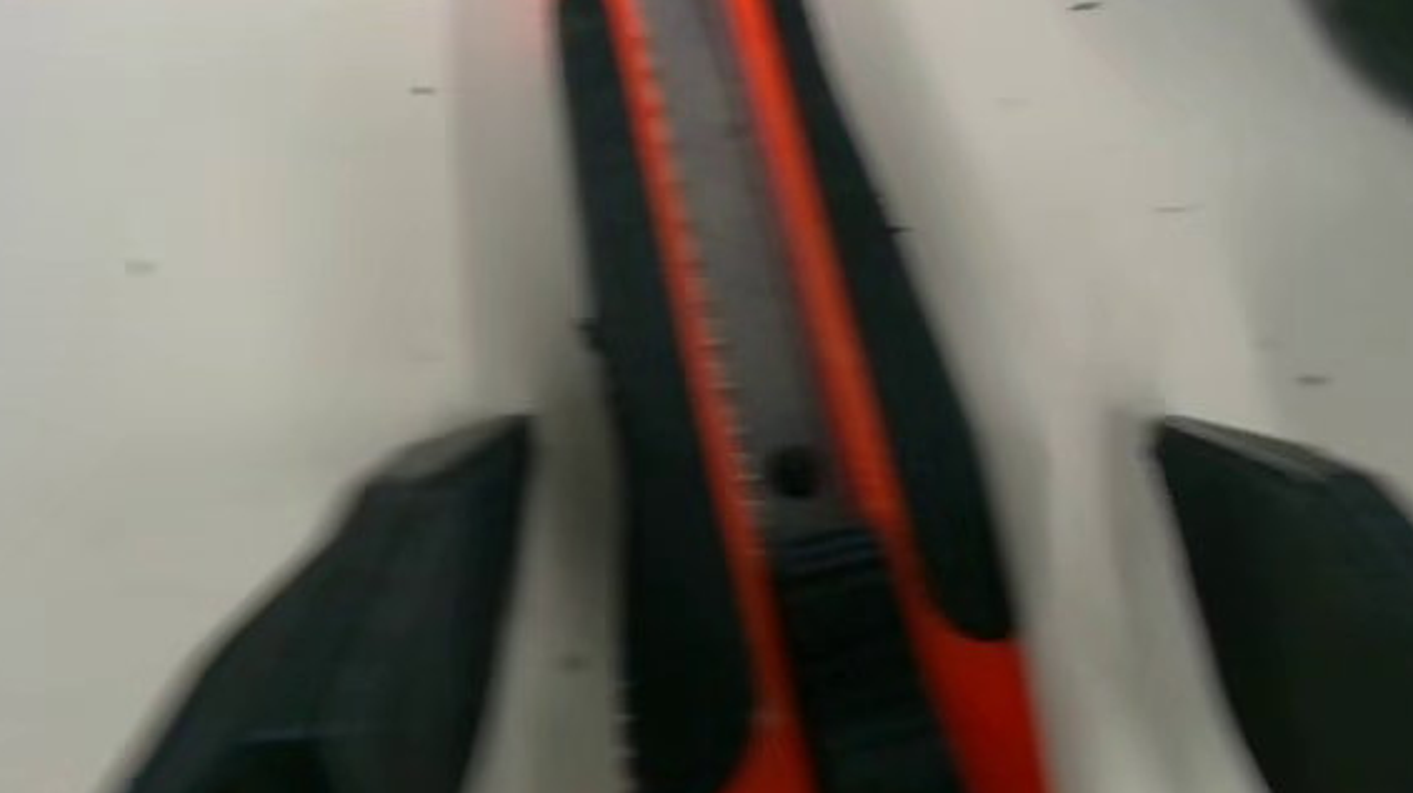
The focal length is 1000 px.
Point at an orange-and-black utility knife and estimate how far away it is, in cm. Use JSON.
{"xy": [841, 784], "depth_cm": 8.1}
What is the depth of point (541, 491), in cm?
10.2
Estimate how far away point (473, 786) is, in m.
0.082
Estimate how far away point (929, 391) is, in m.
0.098
